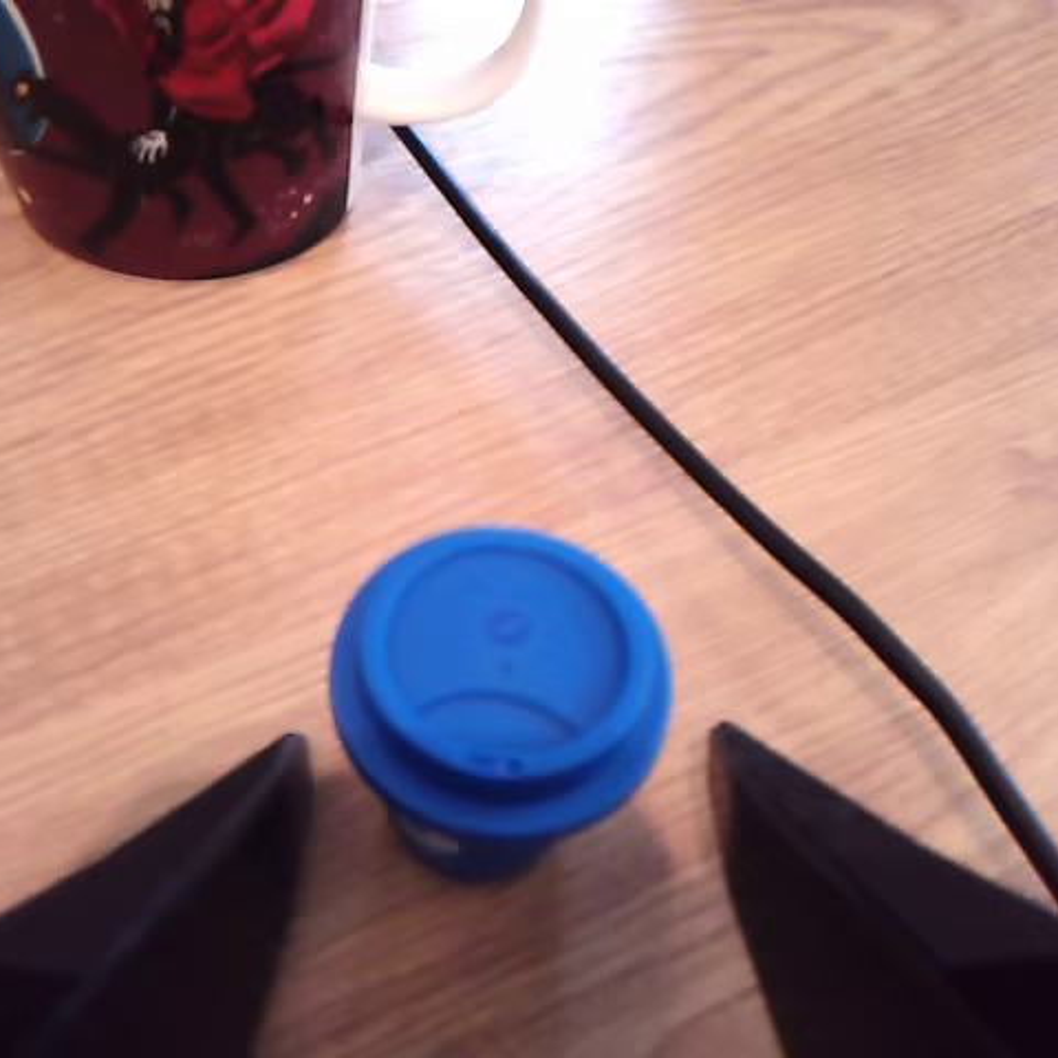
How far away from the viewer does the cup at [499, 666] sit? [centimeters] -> 10.1 cm
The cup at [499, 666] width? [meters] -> 0.034 m
